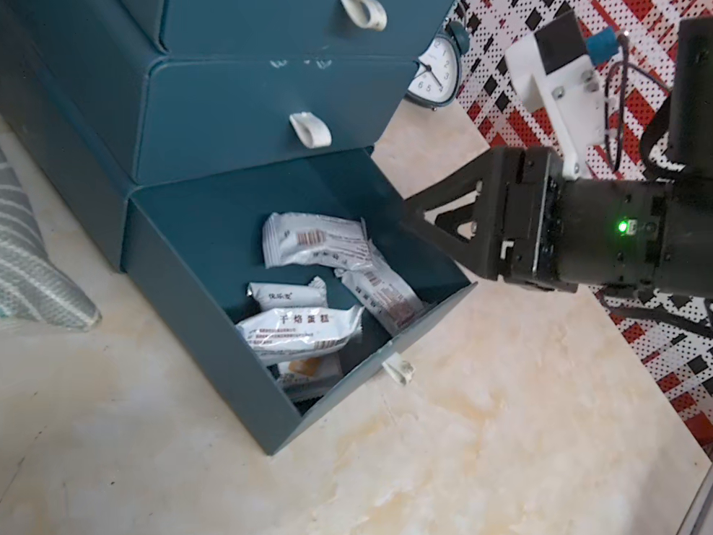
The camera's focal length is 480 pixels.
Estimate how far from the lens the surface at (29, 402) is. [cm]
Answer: 28.3
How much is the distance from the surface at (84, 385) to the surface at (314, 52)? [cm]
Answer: 20.6
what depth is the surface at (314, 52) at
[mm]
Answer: 283
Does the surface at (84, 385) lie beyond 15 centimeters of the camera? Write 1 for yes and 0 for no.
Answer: 1
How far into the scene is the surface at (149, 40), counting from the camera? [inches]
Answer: 9.4
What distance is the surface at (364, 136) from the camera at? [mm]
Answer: 387
